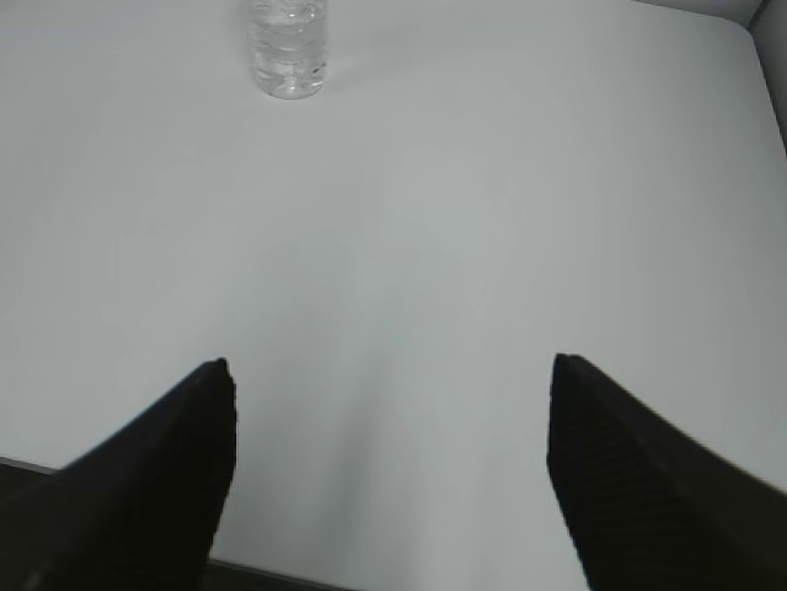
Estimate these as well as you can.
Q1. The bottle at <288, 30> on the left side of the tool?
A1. yes

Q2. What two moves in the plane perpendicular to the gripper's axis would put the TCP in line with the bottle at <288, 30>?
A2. left 6.8 centimetres / up 5.1 centimetres

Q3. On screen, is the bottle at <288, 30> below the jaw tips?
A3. no

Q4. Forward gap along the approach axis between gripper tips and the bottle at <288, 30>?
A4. ~38.3 centimetres

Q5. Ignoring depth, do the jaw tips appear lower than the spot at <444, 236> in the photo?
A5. yes

